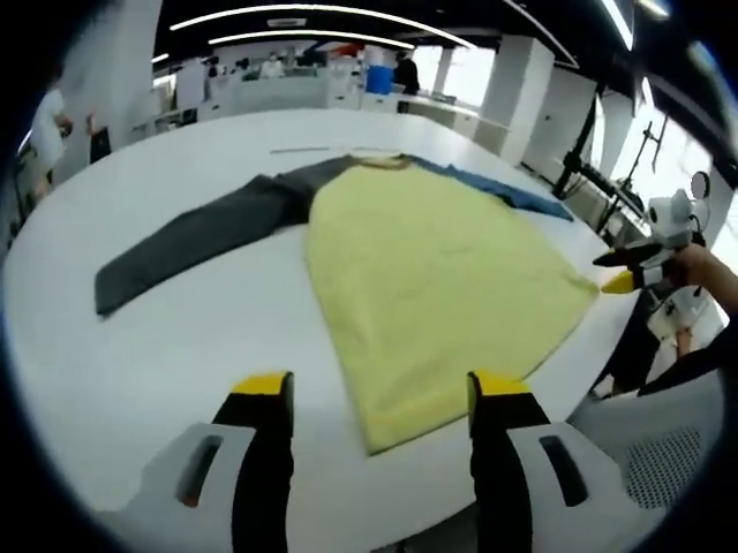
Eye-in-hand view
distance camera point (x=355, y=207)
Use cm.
30.2 cm
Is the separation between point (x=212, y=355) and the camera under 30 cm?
Yes
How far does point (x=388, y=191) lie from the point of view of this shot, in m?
0.345 m
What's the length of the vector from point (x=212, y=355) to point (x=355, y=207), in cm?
23.3 cm
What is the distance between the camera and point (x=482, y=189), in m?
0.424 m
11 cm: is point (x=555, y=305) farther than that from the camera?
Yes
